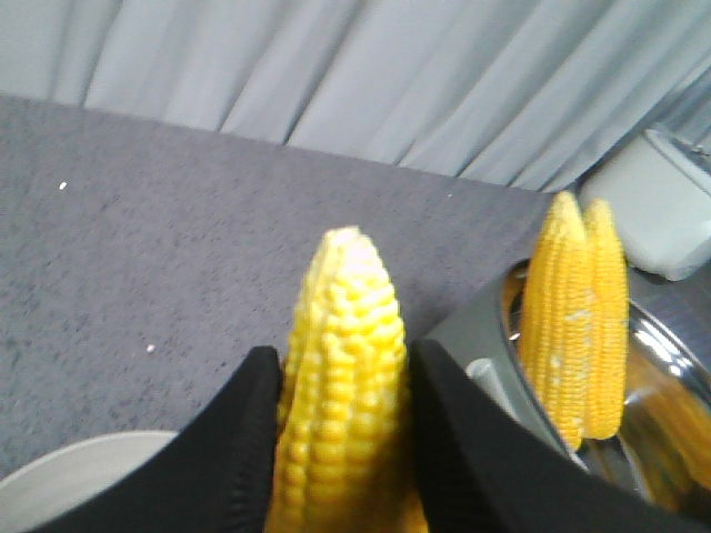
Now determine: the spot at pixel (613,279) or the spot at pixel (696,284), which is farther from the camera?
It would be the spot at pixel (696,284).

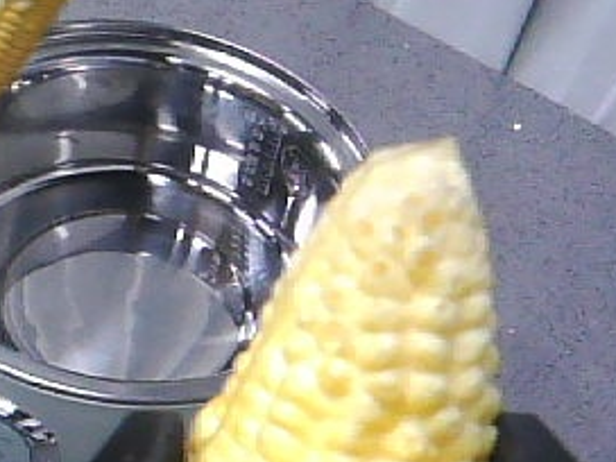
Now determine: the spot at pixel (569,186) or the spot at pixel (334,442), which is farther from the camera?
It would be the spot at pixel (569,186).

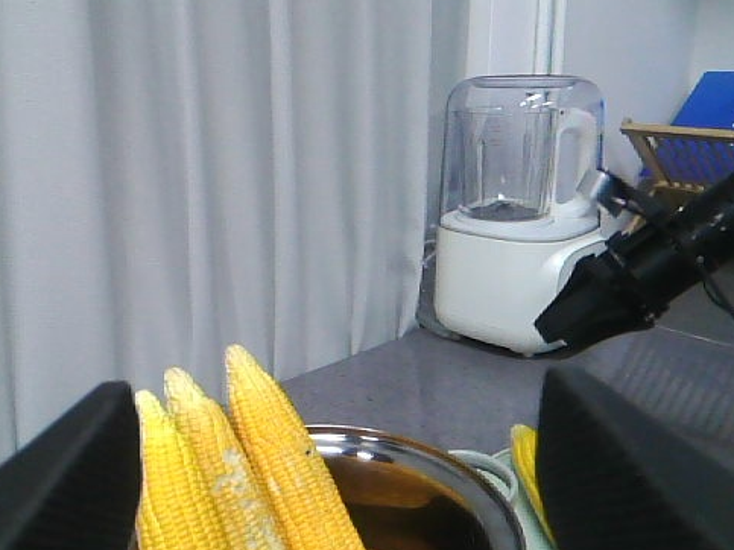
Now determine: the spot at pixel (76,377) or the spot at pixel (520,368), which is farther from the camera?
It would be the spot at pixel (520,368).

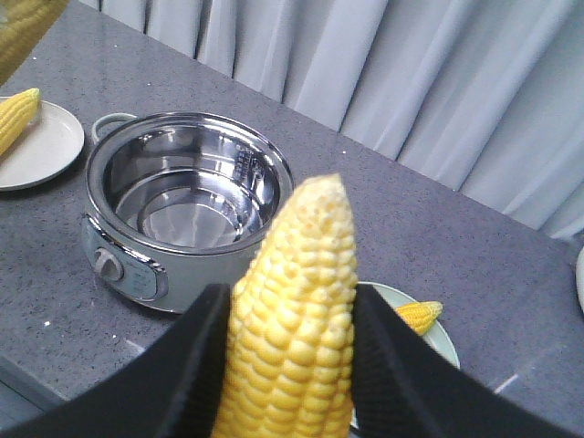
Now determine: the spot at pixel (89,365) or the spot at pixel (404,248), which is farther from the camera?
It would be the spot at pixel (404,248).

